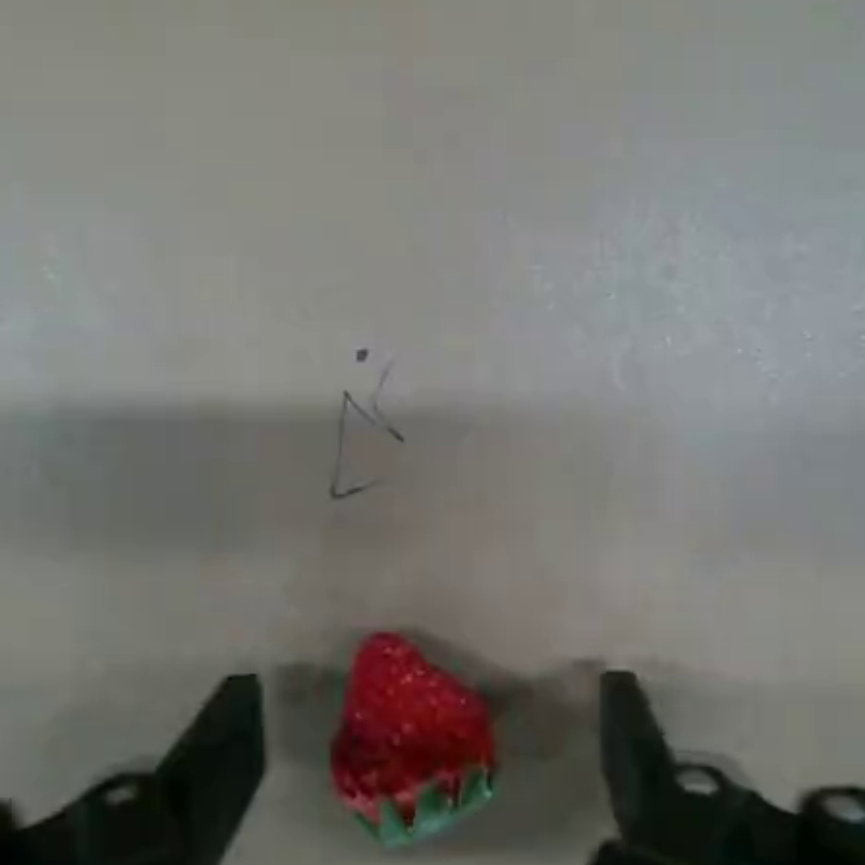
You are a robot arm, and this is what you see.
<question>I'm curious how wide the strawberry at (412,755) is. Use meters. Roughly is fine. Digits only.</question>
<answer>0.03</answer>
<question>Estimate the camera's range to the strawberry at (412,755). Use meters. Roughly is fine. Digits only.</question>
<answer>0.14</answer>
